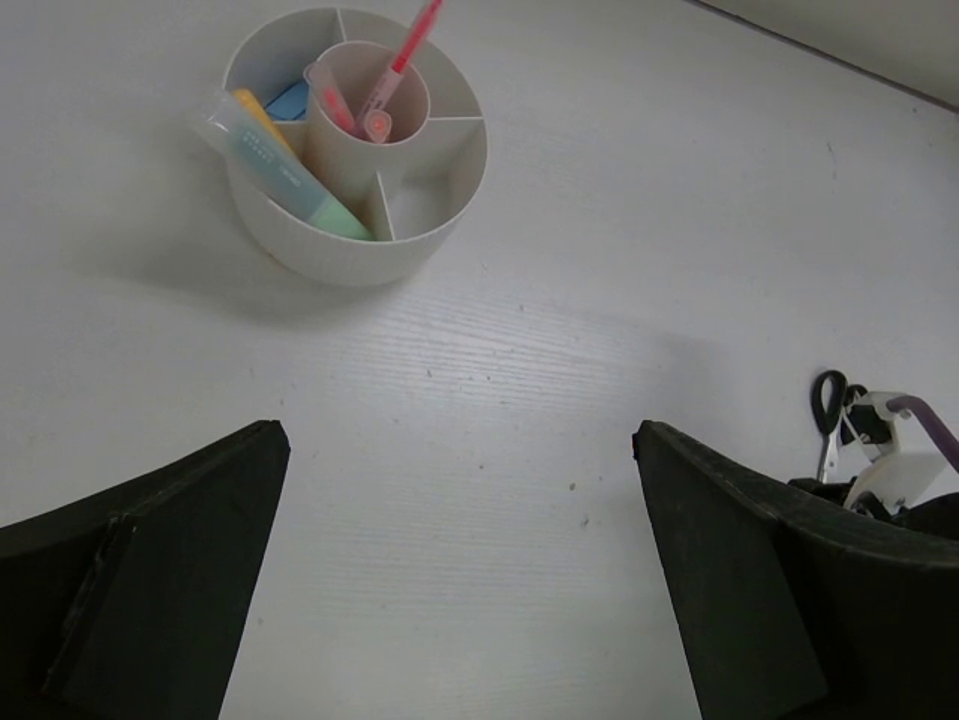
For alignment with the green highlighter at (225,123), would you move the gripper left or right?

Left for the green highlighter at (225,123).

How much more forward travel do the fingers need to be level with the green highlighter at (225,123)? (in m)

0.176 m.

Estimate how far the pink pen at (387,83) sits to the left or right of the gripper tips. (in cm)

For the pink pen at (387,83): 4.5 cm to the left.

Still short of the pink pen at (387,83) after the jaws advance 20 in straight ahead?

no

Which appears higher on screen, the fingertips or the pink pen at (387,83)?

In the shot, the pink pen at (387,83) appears higher than the fingertips.

